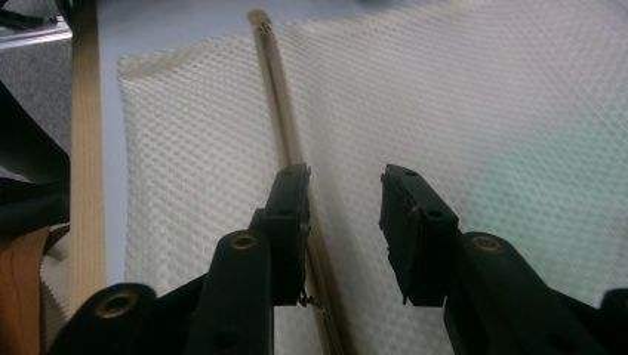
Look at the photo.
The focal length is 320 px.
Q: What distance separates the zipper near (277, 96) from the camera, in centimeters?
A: 16.5 cm.
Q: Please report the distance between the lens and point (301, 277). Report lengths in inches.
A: 3.0 in.
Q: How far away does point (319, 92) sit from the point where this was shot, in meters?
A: 0.166 m.
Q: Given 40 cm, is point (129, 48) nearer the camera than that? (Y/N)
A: Y.
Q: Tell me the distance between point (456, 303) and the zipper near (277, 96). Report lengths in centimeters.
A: 12.8 cm.
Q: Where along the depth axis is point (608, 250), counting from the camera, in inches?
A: 5.1 in.
